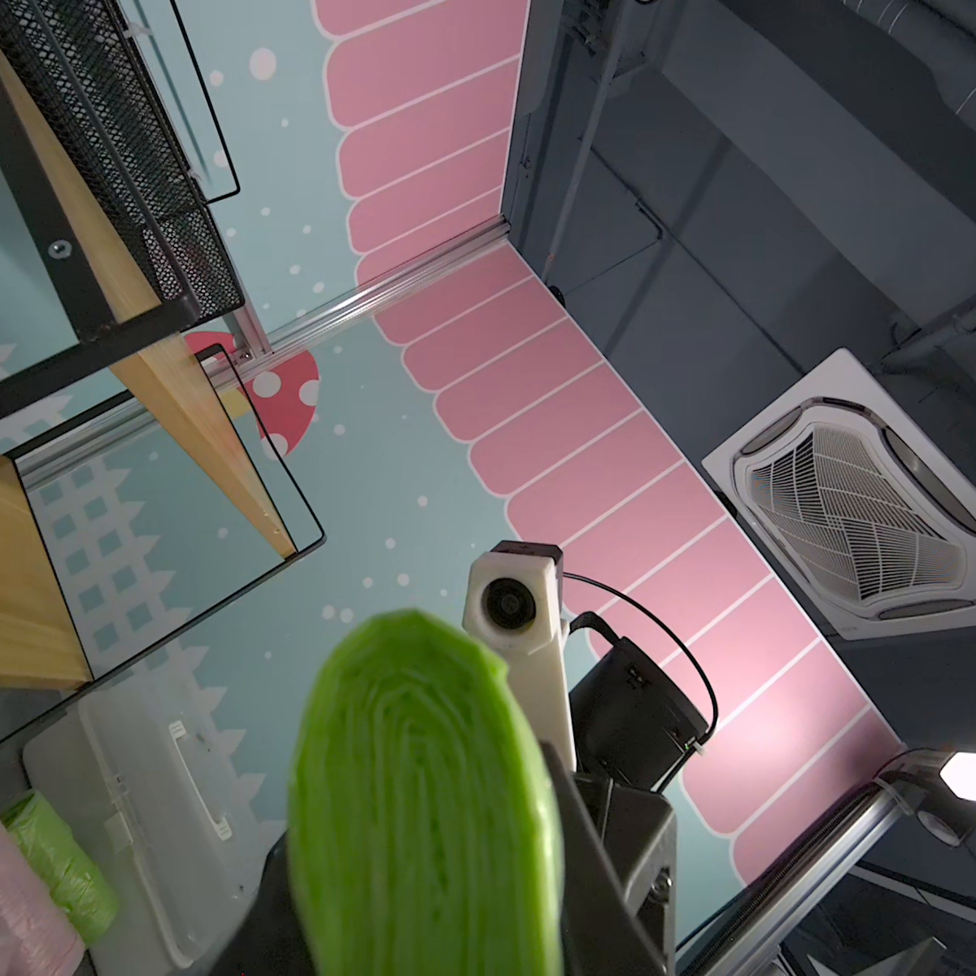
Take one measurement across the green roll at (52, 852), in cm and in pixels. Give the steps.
Physical size ~ 13.7 cm
Edges: (17, 802), (107, 929)
Apparent size = sqrt((107 - 17)**2 + (929 - 802)**2) = 156 px
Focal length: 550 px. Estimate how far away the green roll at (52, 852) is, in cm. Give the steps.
Depth = focal length * physical size / apparent size = 550 * 13.7 / 156 = 48.3 cm
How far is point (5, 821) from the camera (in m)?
0.47
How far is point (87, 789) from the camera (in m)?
0.54
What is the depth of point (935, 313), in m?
1.91
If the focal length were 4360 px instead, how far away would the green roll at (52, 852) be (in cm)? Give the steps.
Depth = focal length * physical size / apparent size = 4360 * 13.7 / 156 = 382.9 cm
